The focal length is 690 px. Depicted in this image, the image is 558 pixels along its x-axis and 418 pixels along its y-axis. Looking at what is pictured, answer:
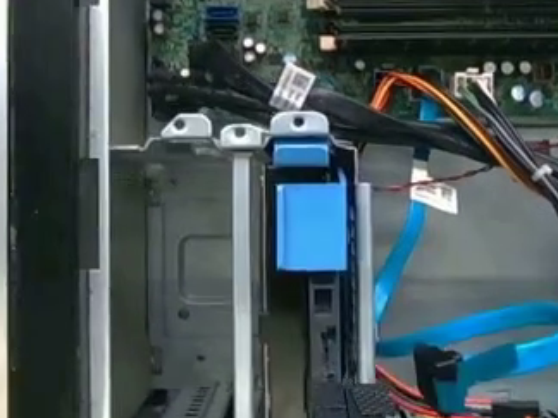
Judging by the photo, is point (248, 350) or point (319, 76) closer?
point (248, 350)

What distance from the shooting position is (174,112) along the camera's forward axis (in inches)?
13.28

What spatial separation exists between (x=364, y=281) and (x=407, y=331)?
160 mm

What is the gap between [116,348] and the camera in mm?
284

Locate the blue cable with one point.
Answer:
(543,350)

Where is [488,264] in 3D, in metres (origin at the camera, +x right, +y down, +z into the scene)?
(0.111, 0.029, 0.362)

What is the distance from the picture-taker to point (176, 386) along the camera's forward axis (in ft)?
1.20

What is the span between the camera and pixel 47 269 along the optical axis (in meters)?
0.19

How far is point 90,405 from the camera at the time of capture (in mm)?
200

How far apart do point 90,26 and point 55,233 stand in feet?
0.20

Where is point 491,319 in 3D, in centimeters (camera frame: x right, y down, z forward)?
(7.4, 3.8, 23.9)

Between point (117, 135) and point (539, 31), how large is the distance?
0.22m

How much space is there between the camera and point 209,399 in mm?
324

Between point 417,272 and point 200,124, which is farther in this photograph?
point 417,272

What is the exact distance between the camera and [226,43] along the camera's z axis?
340mm

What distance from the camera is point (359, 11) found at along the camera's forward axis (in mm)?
332

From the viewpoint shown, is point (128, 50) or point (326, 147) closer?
point (326, 147)

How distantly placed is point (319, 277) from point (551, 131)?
0.20 metres
